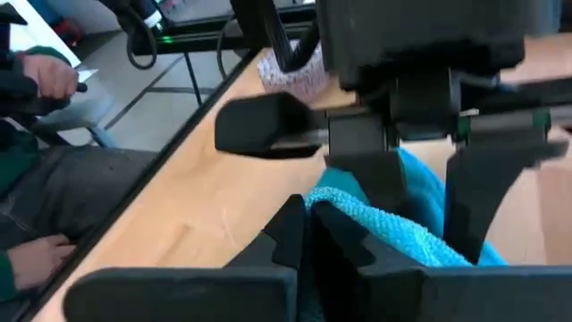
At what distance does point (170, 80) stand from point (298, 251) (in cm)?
252.7

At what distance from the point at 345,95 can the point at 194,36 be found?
317mm

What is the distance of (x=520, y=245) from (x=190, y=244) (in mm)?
197

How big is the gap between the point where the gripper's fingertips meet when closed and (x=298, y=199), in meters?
0.01

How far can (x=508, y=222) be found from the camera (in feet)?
0.50

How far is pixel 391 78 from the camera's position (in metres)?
0.10

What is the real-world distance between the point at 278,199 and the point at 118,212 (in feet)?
0.49

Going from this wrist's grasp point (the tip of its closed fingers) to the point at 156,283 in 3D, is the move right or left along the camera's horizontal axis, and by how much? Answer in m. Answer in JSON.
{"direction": "left", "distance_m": 0.026}

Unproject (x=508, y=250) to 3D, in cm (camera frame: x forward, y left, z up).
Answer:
(14.4, -11.2, -4.5)

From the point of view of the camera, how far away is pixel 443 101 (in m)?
0.10

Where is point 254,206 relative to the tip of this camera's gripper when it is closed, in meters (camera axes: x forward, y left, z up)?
(0.105, 0.033, -0.014)

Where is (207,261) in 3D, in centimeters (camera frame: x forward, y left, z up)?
(19.5, 5.2, -6.7)

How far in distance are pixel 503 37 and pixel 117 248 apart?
0.862 ft

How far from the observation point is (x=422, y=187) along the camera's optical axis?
0.13 m

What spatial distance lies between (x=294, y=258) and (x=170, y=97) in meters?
2.26

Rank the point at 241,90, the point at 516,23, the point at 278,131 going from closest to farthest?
the point at 516,23, the point at 278,131, the point at 241,90

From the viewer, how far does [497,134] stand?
9.9 centimetres

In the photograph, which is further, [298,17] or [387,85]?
[298,17]

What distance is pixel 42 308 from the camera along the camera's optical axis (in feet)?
0.69

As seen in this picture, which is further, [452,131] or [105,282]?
[452,131]

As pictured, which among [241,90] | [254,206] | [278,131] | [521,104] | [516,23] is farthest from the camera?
[241,90]

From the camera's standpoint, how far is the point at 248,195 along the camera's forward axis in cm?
22.3

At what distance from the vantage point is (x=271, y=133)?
138 mm

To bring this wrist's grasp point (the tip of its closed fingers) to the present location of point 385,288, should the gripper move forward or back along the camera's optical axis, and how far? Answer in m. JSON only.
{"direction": "back", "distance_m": 0.065}

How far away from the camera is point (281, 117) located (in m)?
0.14

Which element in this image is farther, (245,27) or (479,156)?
(245,27)

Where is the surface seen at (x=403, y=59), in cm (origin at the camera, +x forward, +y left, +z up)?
(8.7, -3.6, 3.1)
